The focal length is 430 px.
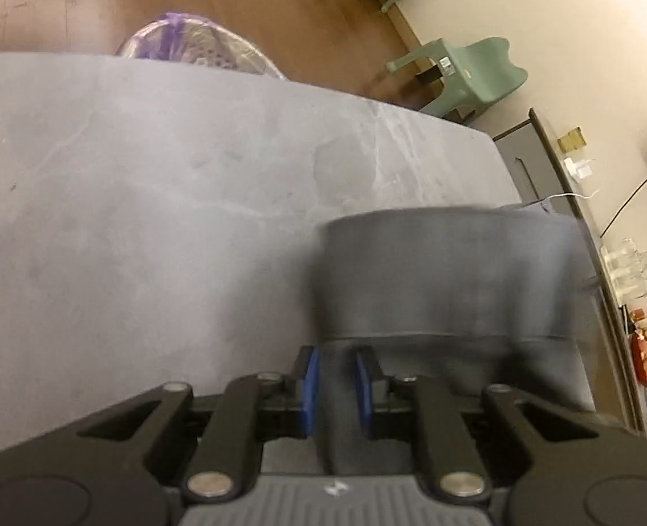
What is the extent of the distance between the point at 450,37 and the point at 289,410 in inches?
83.08

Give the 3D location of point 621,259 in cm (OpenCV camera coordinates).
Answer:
(112.3, -1.2, 134.3)

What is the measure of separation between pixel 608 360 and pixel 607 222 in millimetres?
606

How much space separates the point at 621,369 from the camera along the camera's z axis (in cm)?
127.6

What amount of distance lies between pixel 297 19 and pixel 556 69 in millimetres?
1116

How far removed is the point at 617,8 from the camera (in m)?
1.277

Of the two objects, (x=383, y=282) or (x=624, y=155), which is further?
(x=624, y=155)

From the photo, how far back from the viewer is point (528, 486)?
0.182ft

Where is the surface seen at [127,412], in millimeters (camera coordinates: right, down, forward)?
(-41, 31, 79)

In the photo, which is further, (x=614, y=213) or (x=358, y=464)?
(x=614, y=213)

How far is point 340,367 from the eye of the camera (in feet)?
0.531

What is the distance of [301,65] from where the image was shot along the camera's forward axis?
1.227 metres

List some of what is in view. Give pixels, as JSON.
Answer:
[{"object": "grey table", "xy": [107, 215]}]

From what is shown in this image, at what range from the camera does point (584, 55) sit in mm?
1434

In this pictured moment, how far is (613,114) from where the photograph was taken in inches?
55.94

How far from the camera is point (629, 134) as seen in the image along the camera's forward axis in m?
1.398

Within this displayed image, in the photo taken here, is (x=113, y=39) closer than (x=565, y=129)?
Yes

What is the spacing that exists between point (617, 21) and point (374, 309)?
1979mm
